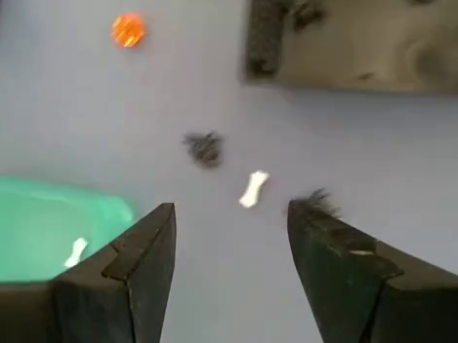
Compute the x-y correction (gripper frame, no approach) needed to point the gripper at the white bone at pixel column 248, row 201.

0.024 m right, 0.046 m down.

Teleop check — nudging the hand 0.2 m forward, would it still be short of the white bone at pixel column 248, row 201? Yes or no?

No.

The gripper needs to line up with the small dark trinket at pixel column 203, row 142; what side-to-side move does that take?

0.008 m left.

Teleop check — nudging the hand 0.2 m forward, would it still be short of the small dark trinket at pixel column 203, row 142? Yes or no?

No.

